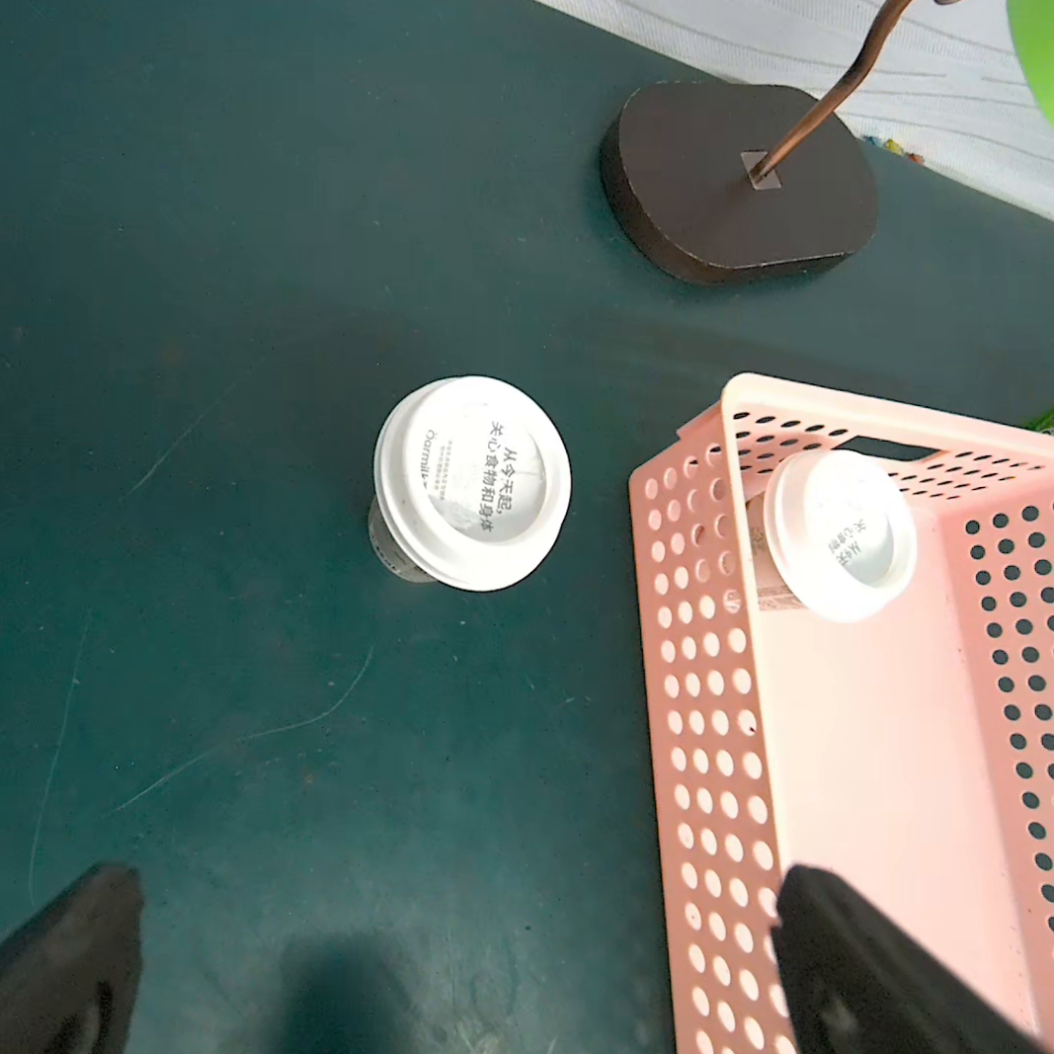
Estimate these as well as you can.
[request] With respect to the camera, is the white-lidded yogurt cup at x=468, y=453 moved farther or closer when it's brought to the pink basket at x=930, y=750?
[reply] farther
[request] Hey, quick question: would the white-lidded yogurt cup be narrow enough for the gripper if the fingers open to 0.03 meters?
[reply] no
[request] To bring the pink basket at x=930, y=750 to the white-lidded yogurt cup, should the robot move it toward the left or the right side of the image?
[reply] left
[request] As seen in the frame, should the white-lidded yogurt cup be carried up or down to reach the pink basket at x=930, y=750?
[reply] down
